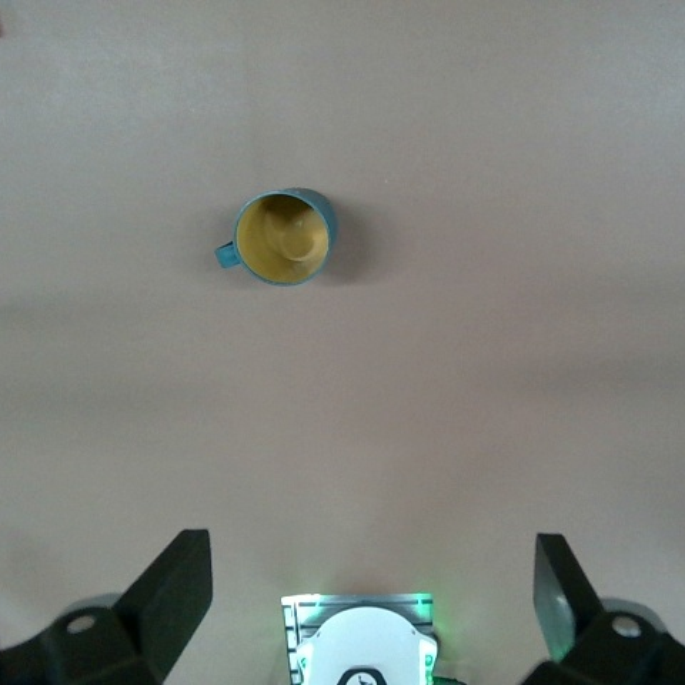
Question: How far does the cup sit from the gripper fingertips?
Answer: ~17.7 in.

